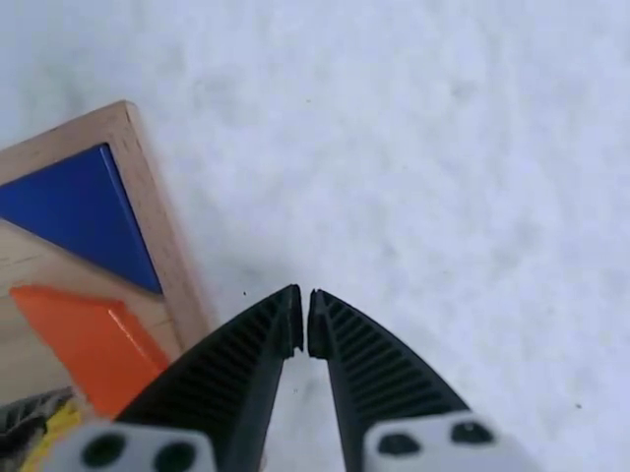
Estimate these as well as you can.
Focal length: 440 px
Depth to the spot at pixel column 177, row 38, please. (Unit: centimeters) 13.7 centimeters.
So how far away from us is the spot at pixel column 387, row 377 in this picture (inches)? The depth is 3.7 inches.
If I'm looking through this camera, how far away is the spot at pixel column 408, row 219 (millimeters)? It's roughly 136 millimeters from the lens.
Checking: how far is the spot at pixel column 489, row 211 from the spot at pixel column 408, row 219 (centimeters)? Roughly 2.4 centimeters.
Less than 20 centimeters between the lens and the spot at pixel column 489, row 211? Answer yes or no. Yes.
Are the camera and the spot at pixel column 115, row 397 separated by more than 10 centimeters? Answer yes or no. Yes.
